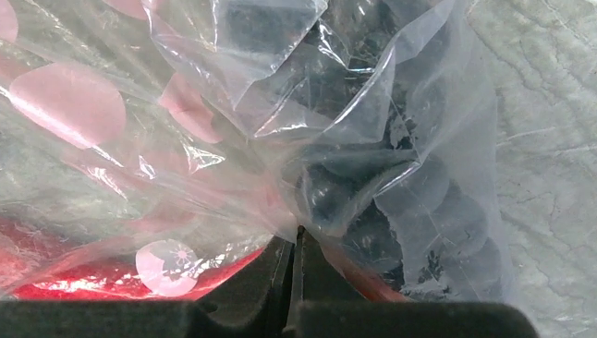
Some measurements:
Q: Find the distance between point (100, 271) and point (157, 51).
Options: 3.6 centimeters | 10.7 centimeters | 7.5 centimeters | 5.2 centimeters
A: 10.7 centimeters
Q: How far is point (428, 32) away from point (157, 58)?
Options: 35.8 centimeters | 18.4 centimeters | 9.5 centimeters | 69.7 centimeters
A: 9.5 centimeters
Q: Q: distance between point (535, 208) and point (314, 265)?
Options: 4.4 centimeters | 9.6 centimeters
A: 9.6 centimeters
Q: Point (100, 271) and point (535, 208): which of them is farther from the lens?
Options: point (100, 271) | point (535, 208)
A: point (100, 271)
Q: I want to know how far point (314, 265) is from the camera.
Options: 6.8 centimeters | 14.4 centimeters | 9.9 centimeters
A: 9.9 centimeters
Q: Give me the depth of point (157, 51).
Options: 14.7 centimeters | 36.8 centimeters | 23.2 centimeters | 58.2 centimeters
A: 14.7 centimeters
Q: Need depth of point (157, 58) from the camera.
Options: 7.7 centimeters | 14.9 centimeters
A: 14.9 centimeters
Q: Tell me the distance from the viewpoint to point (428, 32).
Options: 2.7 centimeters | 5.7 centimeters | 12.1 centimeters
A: 12.1 centimeters
